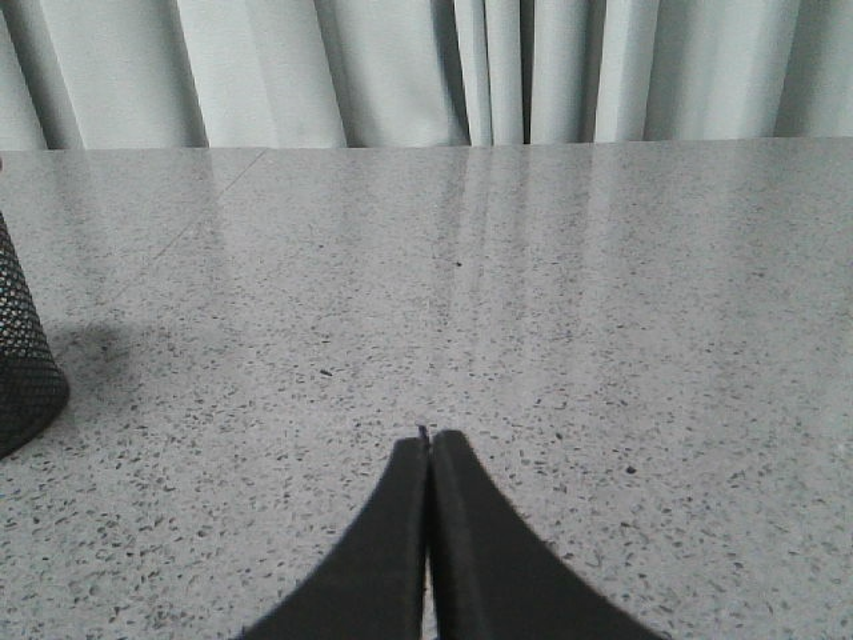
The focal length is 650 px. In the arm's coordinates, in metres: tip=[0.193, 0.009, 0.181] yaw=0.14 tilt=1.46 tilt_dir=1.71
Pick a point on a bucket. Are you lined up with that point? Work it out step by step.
Bucket: pixel (20, 352)
Spot straight below the gripper: below the image
Gap right in the image: about -0.151 m
Gap up in the image: about 0.120 m
Image right, in the arm's axes = (cos(yaw), sin(yaw)) = (cos(0.14), sin(0.14)) = (0.990, 0.140)
Image up, in the arm's axes = (-sin(yaw), cos(yaw)) = (-0.140, 0.990)
Move = gap right * image right + gap up * image up = -0.151 * (0.990, 0.140) + 0.120 * (-0.140, 0.990) = (-0.166, 0.098) m
Target = tip + move = (0.193, 0.009) + (-0.166, 0.098) = (0.027, 0.107) m
Length of the move = sqrt((-0.166)^2 + 0.098^2) = 0.193 m
Lined up (within 0.02 m)? 0.193 >= 0.02, so no
